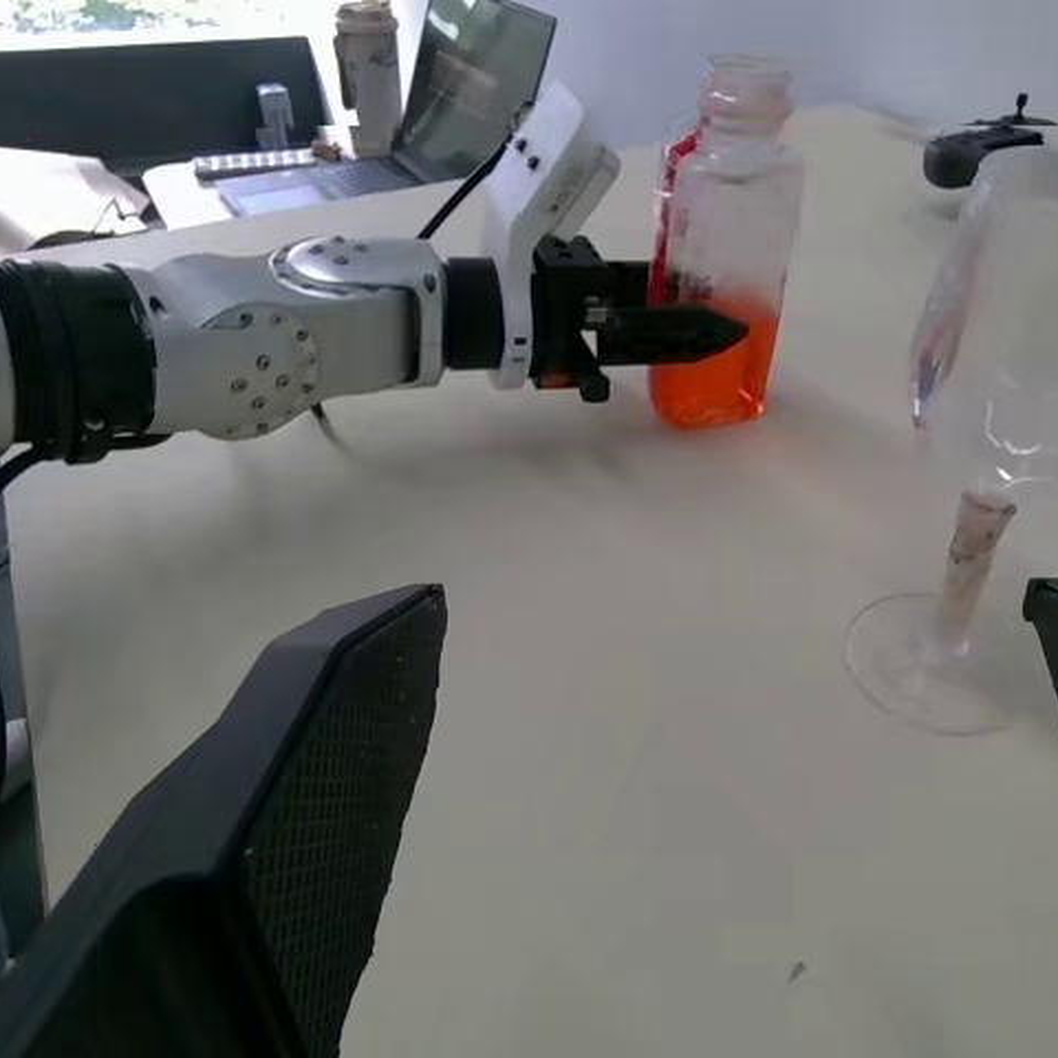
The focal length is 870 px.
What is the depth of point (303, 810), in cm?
6.5
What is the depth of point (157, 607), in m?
0.331
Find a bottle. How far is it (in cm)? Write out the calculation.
Pixel: (728, 232)
Opposite edges: (707, 426), (745, 58)
Size in the image = √((745 − 707)² + (426 − 58)²) = 370 px
Actual size ≈ 16.2 cm
Depth = focal length × actual size / size in the image = 870 × 16.2 / 370 = 38.1 cm
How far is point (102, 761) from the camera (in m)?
0.280
